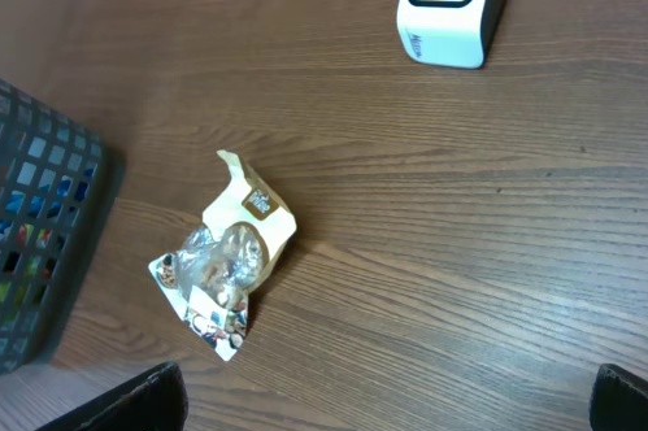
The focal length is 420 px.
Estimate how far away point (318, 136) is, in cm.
49.8
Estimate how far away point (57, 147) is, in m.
0.532
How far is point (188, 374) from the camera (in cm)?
48.8
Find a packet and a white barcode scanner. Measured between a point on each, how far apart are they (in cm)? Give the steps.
Packet: pixel (209, 274), depth ≈ 46.0 cm
White barcode scanner: pixel (446, 26), depth ≈ 39.6 cm
Offset in the image plane ≈ 34.7 cm
Depth offset = 46.0 - 39.6 = 6.4 cm
Distance = √(offset in the image plane² + depth offset²) = √(34.7² + 6.4²) = 35.3 cm
